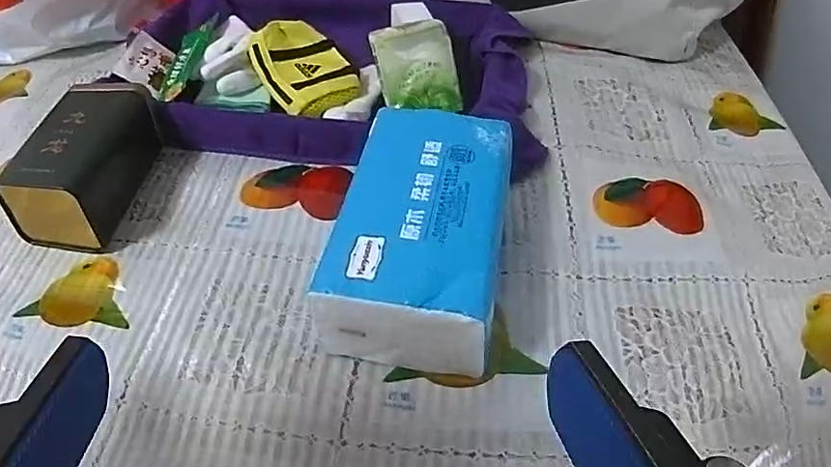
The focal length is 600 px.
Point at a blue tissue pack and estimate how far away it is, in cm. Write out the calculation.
Location: (418, 236)
Edge pixels: (333, 226), (501, 250)
Size in the image = √((501 - 333)² + (250 - 226)²) = 170 px
Actual size ≈ 8.8 cm
Depth = focal length × actual size / size in the image = 600 × 8.8 / 170 = 31.1 cm
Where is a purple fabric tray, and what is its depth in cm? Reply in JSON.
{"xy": [278, 144], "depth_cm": 43.9}
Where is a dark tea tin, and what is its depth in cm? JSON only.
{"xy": [80, 168], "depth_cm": 37.0}
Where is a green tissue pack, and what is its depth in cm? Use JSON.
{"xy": [418, 72], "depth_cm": 43.1}
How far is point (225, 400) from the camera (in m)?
0.299
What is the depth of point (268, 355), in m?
0.320
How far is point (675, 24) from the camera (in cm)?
47.9
